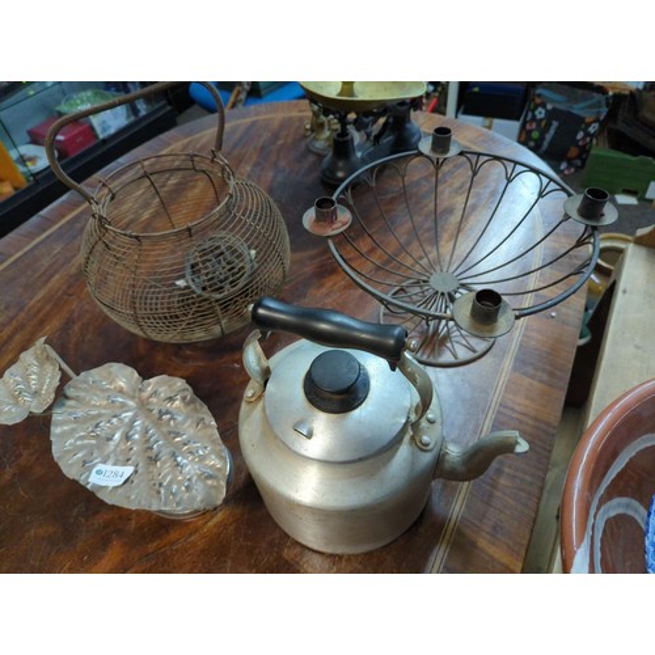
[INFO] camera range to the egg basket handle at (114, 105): 73.6 centimetres.
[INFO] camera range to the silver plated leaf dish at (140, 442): 64.4 centimetres.
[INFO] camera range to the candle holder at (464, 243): 95.6 centimetres.
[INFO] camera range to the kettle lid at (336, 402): 57.3 centimetres.
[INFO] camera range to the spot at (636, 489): 61.9 centimetres.
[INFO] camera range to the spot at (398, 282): 91.4 centimetres.
